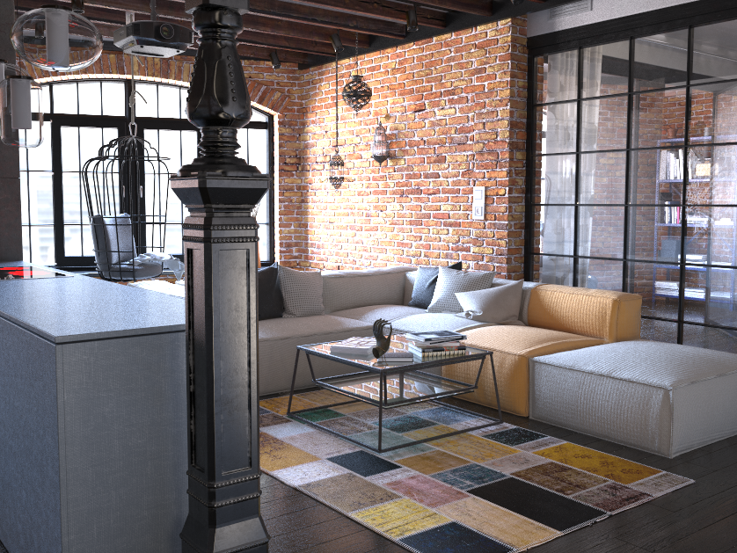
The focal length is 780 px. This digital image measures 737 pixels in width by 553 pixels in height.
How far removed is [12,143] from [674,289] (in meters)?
3.96

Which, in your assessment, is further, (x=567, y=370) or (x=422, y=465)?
(x=567, y=370)

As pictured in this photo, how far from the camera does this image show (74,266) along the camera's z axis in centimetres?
775

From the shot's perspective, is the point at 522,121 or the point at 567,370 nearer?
the point at 567,370

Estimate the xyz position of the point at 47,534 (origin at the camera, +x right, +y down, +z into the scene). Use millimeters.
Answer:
(-917, 735, 2251)

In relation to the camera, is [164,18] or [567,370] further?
[164,18]

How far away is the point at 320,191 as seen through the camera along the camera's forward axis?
792 centimetres

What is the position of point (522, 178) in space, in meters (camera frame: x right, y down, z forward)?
(1.19, -0.75, 5.96)

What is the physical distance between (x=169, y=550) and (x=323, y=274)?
377cm

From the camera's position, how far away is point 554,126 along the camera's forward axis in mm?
5737

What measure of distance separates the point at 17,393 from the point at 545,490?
206cm

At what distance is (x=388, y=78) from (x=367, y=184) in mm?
983

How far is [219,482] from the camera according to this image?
6.68ft

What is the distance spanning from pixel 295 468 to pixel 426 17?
3.97m

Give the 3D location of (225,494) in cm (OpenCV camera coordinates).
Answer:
(-37, 57, 205)

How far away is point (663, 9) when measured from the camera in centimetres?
495

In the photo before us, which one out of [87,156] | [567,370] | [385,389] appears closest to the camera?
[385,389]

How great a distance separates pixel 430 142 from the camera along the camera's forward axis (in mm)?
6540

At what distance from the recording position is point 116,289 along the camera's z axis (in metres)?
3.20

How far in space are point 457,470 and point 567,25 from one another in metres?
3.53

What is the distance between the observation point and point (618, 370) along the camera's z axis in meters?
3.92

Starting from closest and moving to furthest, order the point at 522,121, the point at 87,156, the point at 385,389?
the point at 385,389, the point at 522,121, the point at 87,156

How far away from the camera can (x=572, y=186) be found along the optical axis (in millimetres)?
5639
